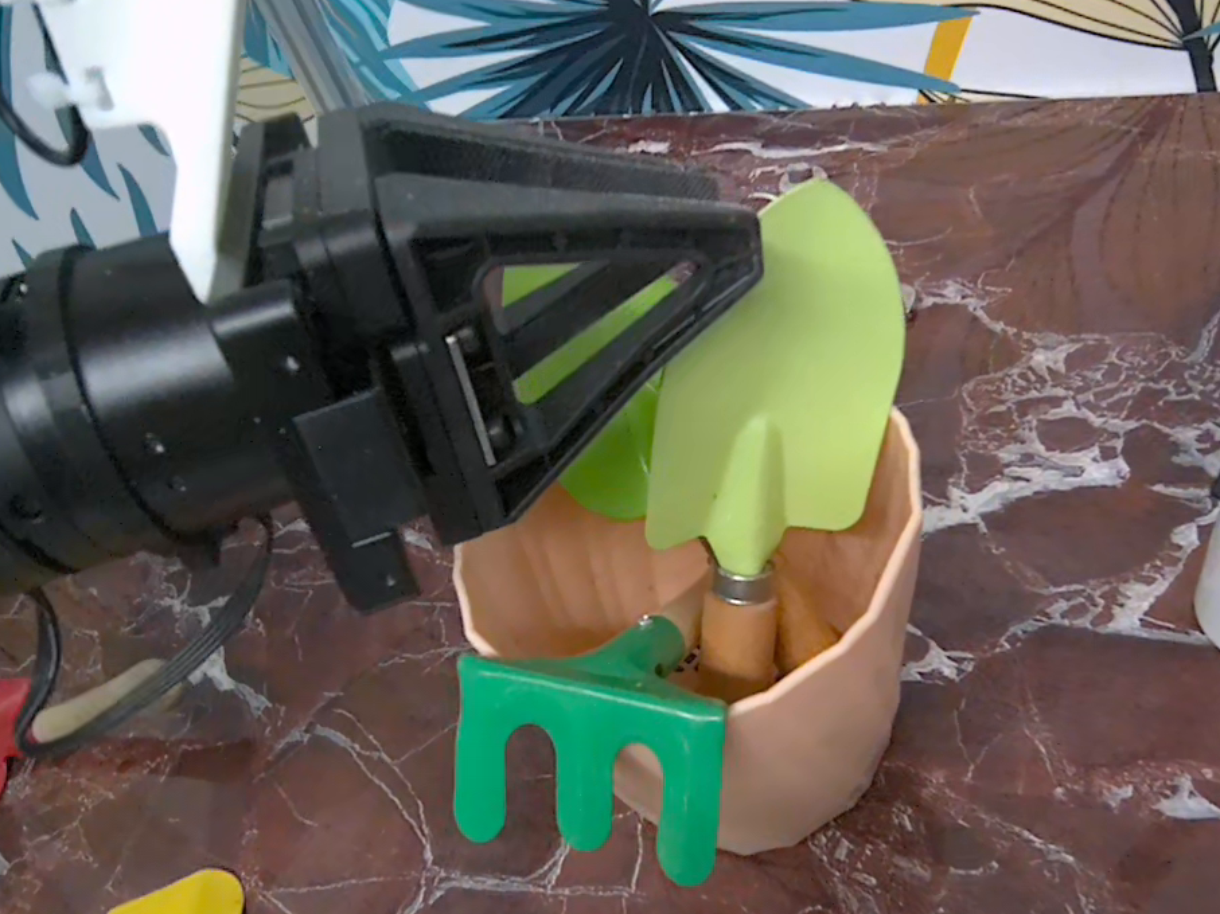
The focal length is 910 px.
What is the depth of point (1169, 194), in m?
0.463
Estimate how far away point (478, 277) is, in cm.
16.9
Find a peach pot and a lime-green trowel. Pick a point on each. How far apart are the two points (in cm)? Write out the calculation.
Peach pot: pixel (838, 707), depth ≈ 24.0 cm
Lime-green trowel: pixel (783, 372), depth ≈ 24.6 cm
Gap across the image ≈ 8.5 cm
Depth gap = 24.6 − 24.0 = 0.6 cm
Total distance = √(gap across the image² + depth gap²) = √(8.5² + 0.6²) = 8.5 cm
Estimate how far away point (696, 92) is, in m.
0.666
